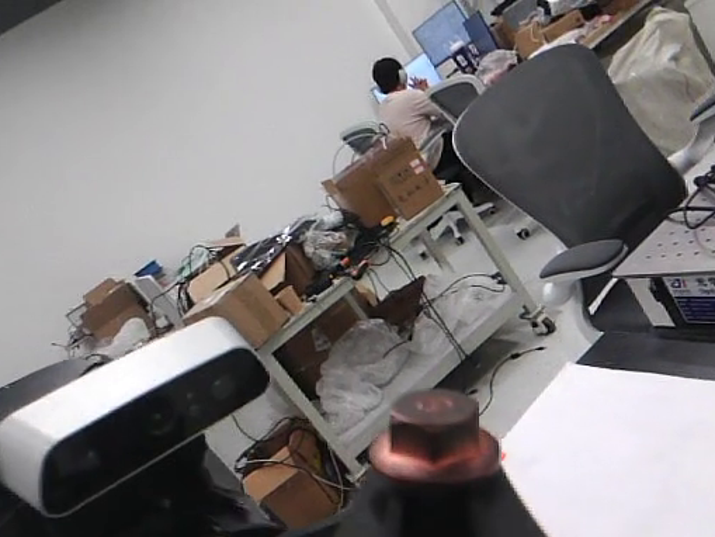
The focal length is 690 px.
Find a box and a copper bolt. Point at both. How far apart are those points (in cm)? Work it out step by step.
Box: pixel (243, 301), depth ≈ 229.4 cm
Copper bolt: pixel (433, 442), depth ≈ 10.2 cm
Difference in the image plane ≈ 61.6 cm
Depth difference = 229.4 - 10.2 = 219.2 cm
Total distance = √(difference in the image plane² + depth difference²) = √(61.6² + 219.2²) = 227.7 cm
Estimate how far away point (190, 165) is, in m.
3.529
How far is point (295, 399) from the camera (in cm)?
252.0
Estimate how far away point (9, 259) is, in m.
3.191
